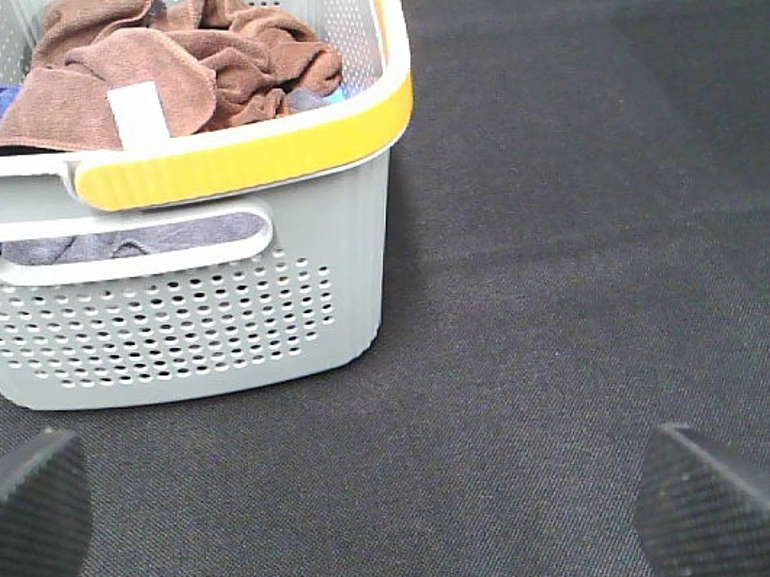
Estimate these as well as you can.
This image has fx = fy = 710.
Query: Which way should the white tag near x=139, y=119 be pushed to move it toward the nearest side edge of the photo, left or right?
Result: left
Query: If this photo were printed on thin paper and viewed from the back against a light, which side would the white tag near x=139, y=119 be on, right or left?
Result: right
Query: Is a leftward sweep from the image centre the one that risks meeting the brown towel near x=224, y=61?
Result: yes
